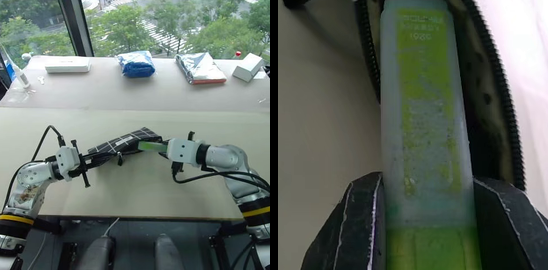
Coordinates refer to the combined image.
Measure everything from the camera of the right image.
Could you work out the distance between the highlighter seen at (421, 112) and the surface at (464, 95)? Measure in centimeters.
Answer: 3.9 cm.
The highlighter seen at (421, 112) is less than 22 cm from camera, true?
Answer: Yep.
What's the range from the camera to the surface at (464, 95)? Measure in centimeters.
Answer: 13.4 cm.
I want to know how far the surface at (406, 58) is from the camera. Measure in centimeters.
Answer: 10.7 cm.
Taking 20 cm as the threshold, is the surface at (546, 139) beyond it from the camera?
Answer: Yep.
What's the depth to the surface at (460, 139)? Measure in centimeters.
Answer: 9.7 cm.
